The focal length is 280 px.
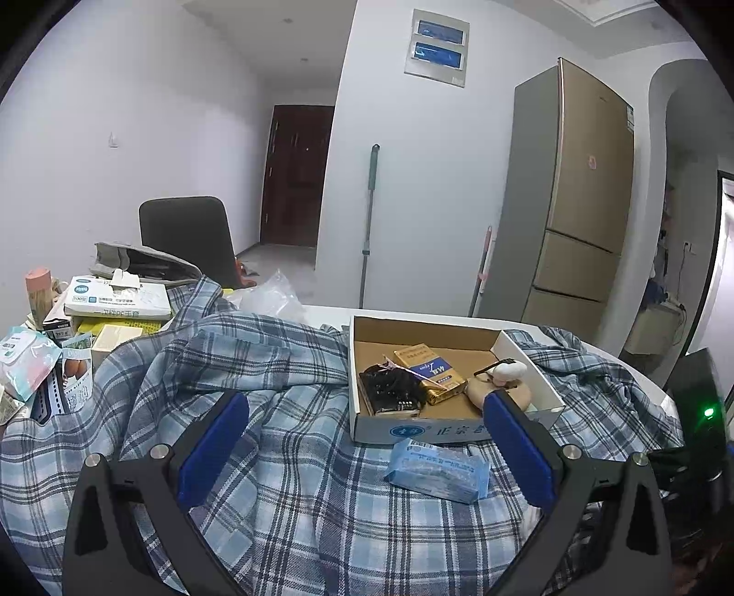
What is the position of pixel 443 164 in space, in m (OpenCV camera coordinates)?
(0.398, -0.749, 1.279)

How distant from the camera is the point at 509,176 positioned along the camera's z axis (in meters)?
1.245

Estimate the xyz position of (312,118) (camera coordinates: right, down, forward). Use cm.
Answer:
(-77.0, -271.6, 330.3)

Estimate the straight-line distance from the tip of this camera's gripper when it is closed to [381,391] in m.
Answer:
0.153

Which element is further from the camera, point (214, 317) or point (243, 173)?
point (243, 173)

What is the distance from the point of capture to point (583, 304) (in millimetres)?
1041

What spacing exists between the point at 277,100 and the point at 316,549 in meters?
4.603

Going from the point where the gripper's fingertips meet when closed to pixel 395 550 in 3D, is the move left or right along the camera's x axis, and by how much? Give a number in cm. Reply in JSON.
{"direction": "right", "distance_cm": 2.1}

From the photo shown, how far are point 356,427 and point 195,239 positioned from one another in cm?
85.3

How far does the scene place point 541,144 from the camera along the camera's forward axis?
91.7cm

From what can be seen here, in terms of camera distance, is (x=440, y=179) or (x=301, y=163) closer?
(x=440, y=179)

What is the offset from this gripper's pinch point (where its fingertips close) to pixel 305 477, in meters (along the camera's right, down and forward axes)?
(-0.046, 0.092, 0.052)

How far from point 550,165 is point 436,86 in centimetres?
73.1

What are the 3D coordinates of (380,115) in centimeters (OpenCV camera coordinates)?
(7.0, -97.8, 118.0)

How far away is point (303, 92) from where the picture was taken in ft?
10.224

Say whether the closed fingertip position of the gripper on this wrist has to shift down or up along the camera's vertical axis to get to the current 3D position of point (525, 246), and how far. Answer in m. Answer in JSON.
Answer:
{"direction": "up", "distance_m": 0.320}

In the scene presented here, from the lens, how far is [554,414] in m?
0.251

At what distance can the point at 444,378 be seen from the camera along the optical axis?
1.049ft

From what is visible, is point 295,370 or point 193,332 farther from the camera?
point 295,370

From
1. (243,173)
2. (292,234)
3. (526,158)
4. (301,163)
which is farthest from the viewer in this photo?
(292,234)

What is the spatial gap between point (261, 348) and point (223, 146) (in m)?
2.959

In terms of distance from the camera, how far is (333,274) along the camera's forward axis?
58.91 inches

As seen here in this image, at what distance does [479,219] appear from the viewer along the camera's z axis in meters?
1.389

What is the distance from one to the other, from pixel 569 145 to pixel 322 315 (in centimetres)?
115.6

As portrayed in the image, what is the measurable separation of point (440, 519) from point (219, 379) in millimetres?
242

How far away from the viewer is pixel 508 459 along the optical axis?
8.1 centimetres

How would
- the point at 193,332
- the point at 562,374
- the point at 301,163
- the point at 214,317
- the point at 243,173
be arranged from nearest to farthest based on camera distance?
the point at 193,332
the point at 214,317
the point at 562,374
the point at 243,173
the point at 301,163
